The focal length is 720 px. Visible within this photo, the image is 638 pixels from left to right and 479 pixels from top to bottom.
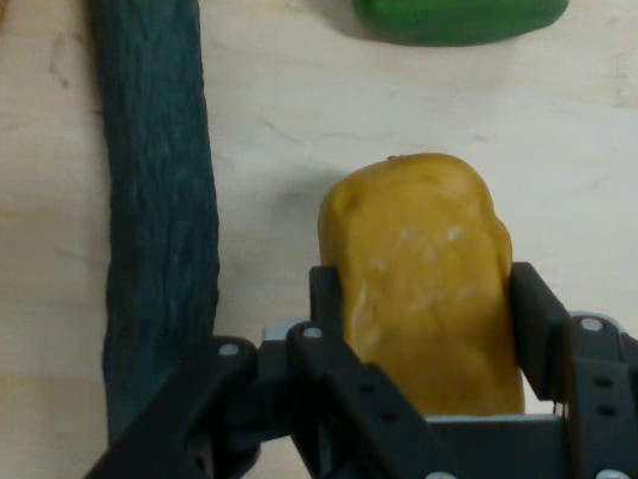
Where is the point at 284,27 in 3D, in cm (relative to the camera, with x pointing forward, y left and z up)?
(28.3, 1.3, 8.3)

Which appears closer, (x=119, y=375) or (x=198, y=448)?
(x=198, y=448)

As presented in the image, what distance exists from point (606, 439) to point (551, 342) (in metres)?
0.06

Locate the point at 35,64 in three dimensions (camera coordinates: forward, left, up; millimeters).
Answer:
(266, 105, 65)

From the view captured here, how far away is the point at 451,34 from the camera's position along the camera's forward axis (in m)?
0.28

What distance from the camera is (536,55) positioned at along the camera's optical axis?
29.4 cm

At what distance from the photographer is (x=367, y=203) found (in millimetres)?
193

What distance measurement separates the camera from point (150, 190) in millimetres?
228

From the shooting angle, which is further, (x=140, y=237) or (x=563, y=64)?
(x=563, y=64)

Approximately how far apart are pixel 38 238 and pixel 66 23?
0.08 m

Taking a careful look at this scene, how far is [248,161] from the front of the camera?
270 millimetres

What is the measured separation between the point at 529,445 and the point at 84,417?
17.4cm

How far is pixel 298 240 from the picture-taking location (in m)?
0.27

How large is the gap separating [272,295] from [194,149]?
61 millimetres

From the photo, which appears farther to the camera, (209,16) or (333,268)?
(209,16)

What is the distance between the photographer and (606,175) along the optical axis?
11.29 inches

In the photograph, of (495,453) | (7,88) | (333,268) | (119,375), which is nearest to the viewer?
(495,453)

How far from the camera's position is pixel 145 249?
0.22 metres

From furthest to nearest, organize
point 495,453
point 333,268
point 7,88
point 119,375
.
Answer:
point 7,88 > point 119,375 > point 333,268 > point 495,453

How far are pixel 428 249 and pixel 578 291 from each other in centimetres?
11.3

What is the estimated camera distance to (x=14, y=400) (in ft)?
0.80

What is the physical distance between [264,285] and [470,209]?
94 mm

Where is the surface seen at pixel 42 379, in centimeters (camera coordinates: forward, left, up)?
(24.5, 9.3, -4.7)
